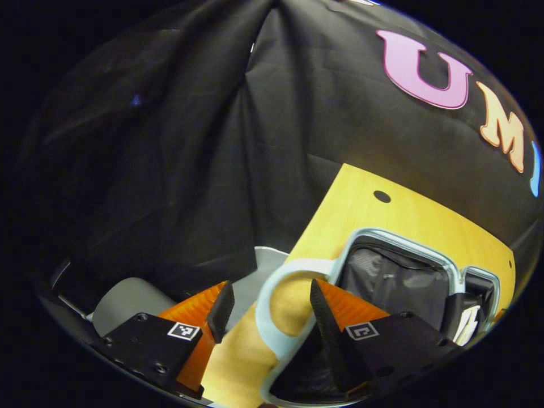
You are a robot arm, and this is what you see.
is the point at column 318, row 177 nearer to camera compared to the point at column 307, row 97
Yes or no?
No.
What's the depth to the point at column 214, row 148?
Around 21.3 inches.
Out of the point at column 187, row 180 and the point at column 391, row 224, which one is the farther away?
The point at column 187, row 180.
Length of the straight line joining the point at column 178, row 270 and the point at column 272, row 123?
Around 28.3 inches.
